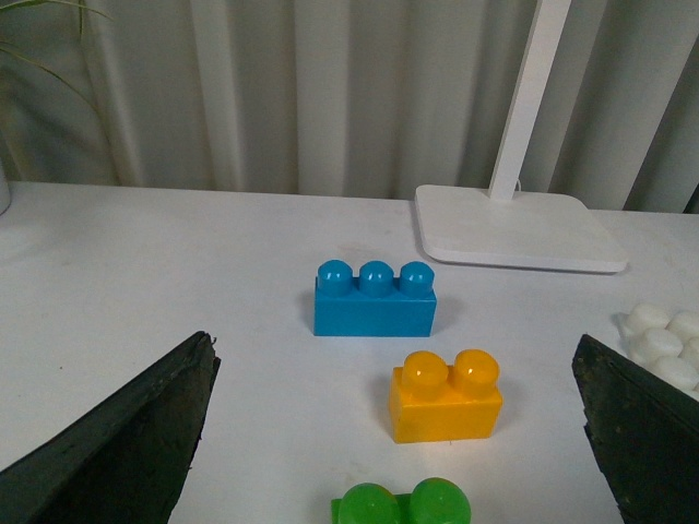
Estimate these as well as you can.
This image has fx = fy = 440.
Please determine whether point (437, 418) is closer to the camera than point (424, 107).
yes
Tell me the distance between point (16, 314) and the green brick at pixel (403, 504). Don't guess: give 'missing' if it isn't shown.
approx. 35.0 cm
Where along the depth axis is point (556, 213), counting from the camera?
approx. 53.2 cm
